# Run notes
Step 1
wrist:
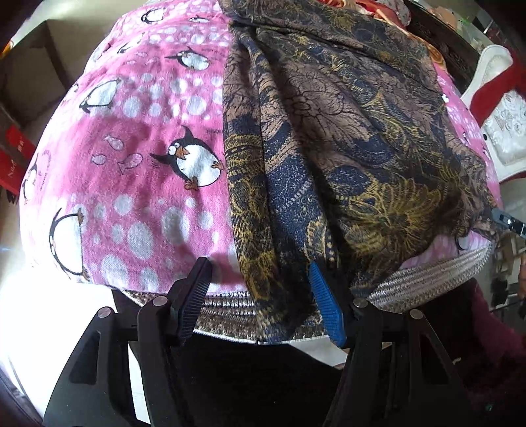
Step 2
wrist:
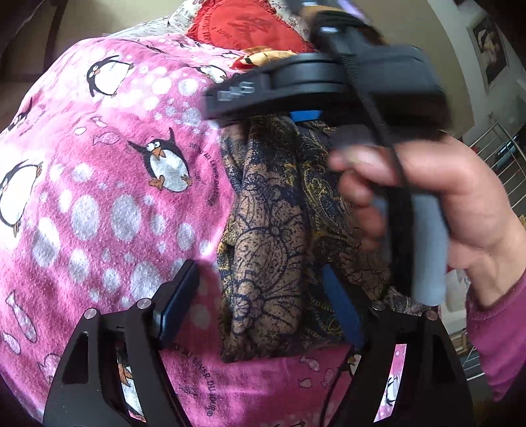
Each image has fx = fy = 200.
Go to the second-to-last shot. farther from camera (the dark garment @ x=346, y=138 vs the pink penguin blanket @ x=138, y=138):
dark garment
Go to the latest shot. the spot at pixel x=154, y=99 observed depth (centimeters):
13.3
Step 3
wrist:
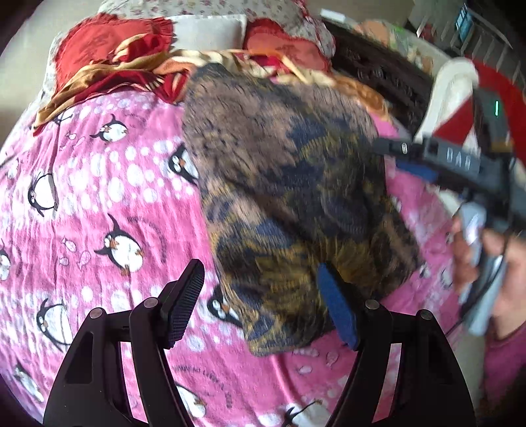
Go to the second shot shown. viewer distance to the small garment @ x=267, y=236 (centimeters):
11.6
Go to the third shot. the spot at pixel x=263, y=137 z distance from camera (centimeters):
16.4
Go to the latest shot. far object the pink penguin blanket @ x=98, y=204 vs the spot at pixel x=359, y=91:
spot at pixel x=359, y=91
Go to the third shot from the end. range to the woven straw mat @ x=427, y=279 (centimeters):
14.5
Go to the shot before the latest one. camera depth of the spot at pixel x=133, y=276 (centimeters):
8.5
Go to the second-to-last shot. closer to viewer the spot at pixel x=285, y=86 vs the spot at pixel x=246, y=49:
spot at pixel x=285, y=86
